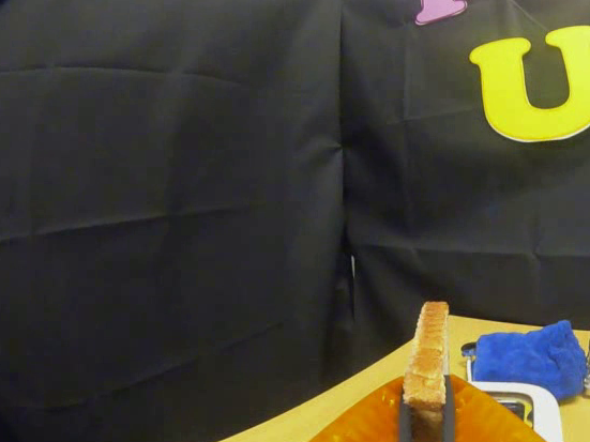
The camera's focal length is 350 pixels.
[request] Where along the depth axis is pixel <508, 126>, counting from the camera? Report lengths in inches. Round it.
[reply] Approximately 25 inches
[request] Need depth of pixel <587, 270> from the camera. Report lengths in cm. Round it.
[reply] Approximately 50 centimeters
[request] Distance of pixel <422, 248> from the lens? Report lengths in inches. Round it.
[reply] Approximately 34 inches
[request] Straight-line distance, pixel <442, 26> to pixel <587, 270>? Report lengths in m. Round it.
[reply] Approximately 0.81 meters
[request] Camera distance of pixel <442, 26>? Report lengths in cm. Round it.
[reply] Approximately 76 centimeters
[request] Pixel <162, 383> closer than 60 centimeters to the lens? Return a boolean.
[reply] False
